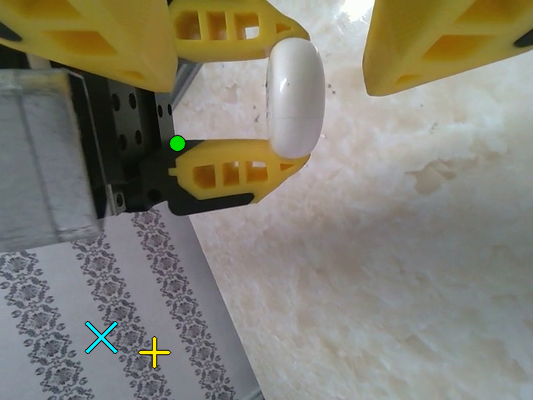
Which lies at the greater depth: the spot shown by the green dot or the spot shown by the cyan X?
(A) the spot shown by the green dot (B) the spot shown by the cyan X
B
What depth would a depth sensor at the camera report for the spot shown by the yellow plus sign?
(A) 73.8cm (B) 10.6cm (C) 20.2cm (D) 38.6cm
A
